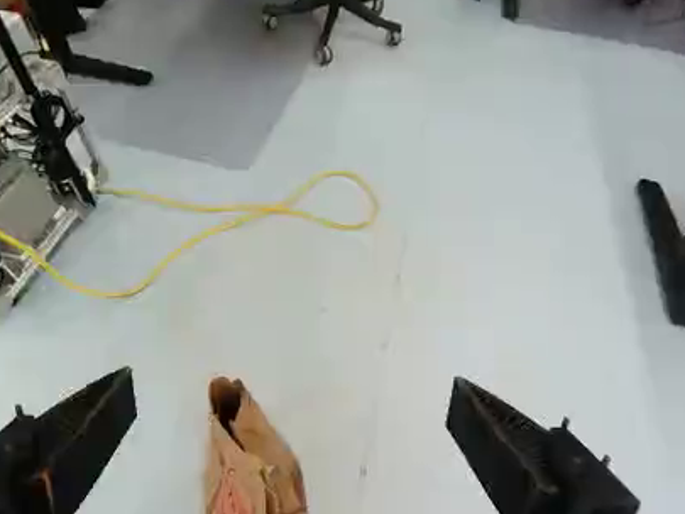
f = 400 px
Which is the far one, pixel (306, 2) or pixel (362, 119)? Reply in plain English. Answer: Pixel (306, 2) lies farther out.
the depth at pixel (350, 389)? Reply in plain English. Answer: I'd say 942 millimeters.
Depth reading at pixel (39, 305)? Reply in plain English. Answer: 967 millimeters.
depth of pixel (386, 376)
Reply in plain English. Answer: Maybe 976 millimeters.
